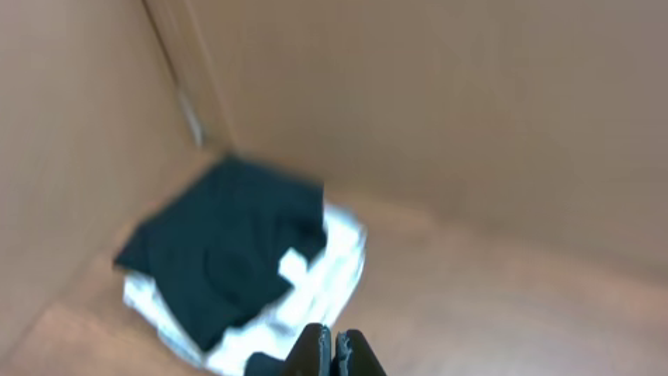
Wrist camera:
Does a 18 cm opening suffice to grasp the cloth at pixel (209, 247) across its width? No.
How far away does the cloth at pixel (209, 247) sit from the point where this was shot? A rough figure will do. 59 cm.
